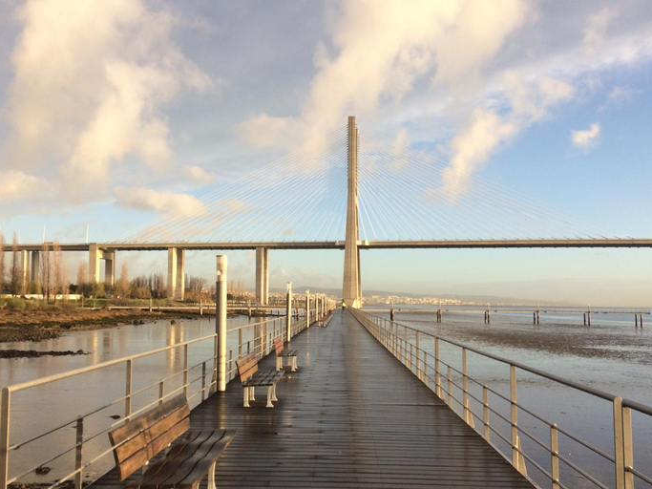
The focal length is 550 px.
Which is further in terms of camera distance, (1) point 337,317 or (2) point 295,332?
(1) point 337,317

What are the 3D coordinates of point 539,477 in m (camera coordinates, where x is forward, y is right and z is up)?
(10.05, 3.85, -4.19)

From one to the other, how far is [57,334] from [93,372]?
18.9 metres

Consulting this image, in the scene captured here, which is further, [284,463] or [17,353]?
[17,353]

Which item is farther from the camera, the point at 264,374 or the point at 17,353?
the point at 17,353

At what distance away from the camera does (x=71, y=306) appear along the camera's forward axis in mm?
61602

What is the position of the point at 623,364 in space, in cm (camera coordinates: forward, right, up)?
(2777, 1480, -596)

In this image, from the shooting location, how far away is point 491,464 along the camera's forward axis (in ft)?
15.8

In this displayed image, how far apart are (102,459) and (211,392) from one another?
105 inches

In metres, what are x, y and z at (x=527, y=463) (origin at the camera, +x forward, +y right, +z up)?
(10.77, 3.89, -4.24)

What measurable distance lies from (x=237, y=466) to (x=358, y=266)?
5587cm

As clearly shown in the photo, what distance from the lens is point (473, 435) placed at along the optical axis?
234 inches

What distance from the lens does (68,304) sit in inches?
2468

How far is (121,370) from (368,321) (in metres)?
11.7

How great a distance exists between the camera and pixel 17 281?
72.7 m

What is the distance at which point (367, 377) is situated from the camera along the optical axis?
1037 centimetres

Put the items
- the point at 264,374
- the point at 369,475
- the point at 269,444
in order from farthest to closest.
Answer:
the point at 264,374 → the point at 269,444 → the point at 369,475

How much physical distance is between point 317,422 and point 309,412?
648mm

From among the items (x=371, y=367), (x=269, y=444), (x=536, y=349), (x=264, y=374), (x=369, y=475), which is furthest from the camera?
(x=536, y=349)

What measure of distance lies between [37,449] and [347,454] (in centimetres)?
803

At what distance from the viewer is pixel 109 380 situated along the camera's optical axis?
18.4m

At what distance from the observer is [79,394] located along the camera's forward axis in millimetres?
15714

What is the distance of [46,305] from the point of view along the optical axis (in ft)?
187
